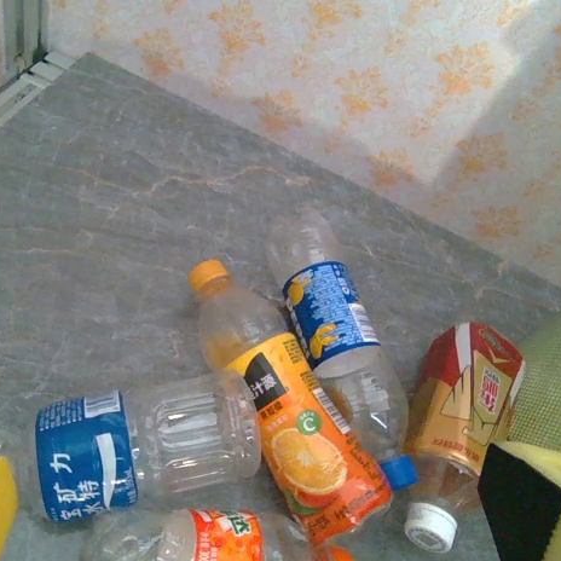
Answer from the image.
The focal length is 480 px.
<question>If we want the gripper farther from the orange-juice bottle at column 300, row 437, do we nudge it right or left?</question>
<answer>Left.</answer>
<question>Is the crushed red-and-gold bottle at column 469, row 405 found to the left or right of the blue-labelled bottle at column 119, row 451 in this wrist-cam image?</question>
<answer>Right.</answer>
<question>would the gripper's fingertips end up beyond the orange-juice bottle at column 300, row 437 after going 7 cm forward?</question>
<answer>Nope.</answer>
